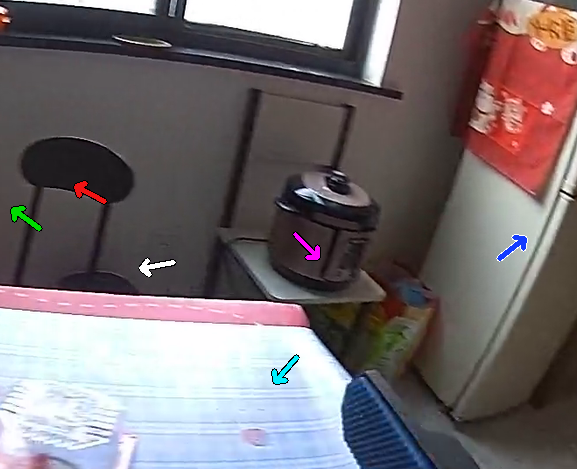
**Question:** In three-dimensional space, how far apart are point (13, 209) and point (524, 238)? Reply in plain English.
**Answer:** The segment joining point (13, 209) and point (524, 238) has a length of 5 feet.

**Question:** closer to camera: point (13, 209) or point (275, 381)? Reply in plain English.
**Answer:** Of point (13, 209) and point (275, 381), the shallower in depth is point (275, 381).

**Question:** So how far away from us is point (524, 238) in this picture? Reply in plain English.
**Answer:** The distance from the camera to point (524, 238) is 5 feet.

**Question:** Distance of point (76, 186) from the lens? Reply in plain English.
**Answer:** Point (76, 186) sits 3 feet from the camera.

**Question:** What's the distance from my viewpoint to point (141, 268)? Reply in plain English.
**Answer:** From the lens, point (141, 268) is about 5 feet away.

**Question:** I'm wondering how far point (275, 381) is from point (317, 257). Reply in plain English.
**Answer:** Measured point to point, point (317, 257) and point (275, 381) are 3 feet apart.

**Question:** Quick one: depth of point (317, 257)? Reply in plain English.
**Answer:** The range from the camera to point (317, 257) is 5 feet.

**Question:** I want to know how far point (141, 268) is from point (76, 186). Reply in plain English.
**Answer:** The distance separating point (141, 268) and point (76, 186) is roughly 2 feet.

